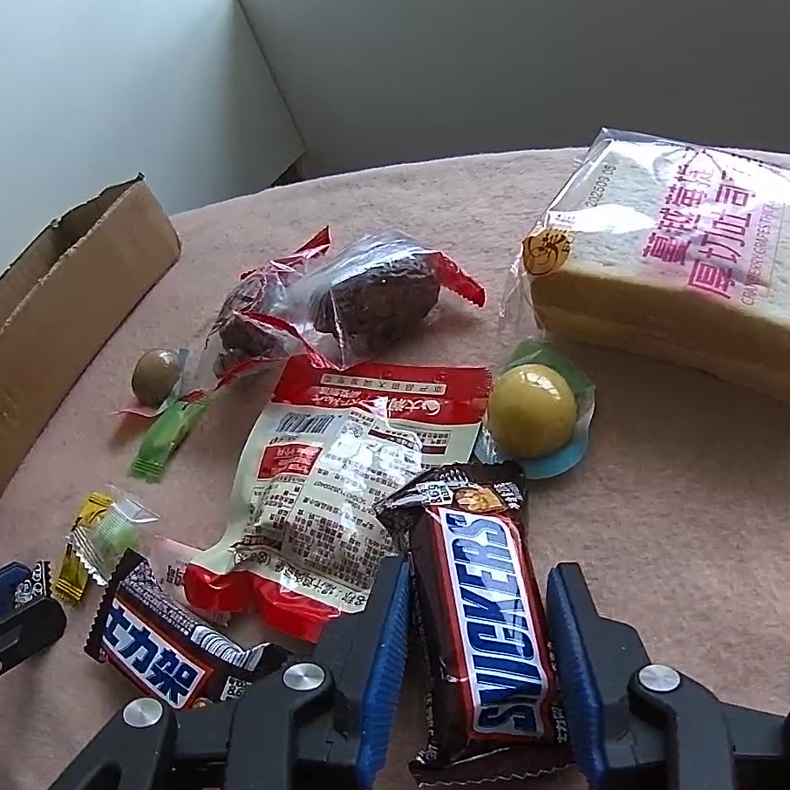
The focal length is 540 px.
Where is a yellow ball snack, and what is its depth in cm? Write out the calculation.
Pixel: (531, 418)
Edges: (509, 369), (551, 453)
Span in pixels = √((551 - 509)² + (453 - 369)²) = 94 px
True span ≈ 2.6 cm
Depth = focal length × true span / span in pixels = 540 × 2.6 / 94 = 14.9 cm
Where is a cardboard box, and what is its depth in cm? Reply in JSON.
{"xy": [66, 275], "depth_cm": 22.7}
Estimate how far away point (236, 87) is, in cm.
57.4
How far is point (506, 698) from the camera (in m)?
0.09
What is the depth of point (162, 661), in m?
0.11
